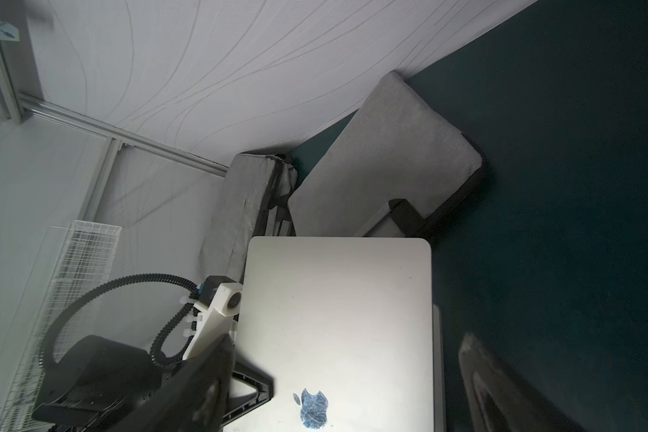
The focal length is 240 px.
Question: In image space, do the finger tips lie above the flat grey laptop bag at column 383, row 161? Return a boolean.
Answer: False.

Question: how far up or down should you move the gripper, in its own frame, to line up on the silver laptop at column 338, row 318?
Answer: Shift 9.8cm down.

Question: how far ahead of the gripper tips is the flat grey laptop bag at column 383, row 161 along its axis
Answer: About 36.9cm, forward only.

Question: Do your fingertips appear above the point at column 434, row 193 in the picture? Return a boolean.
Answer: False.

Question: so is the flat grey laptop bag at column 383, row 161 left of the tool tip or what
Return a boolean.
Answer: false

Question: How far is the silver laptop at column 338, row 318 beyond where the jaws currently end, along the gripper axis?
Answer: I'd say 9.9cm.

